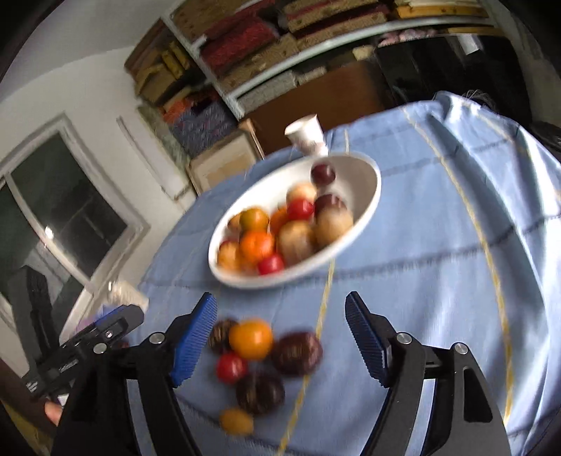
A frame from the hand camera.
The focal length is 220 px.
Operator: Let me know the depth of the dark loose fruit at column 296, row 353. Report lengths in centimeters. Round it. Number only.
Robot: 15
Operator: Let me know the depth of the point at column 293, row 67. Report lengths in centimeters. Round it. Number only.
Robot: 100
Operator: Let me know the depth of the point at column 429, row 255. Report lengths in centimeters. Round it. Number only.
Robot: 16
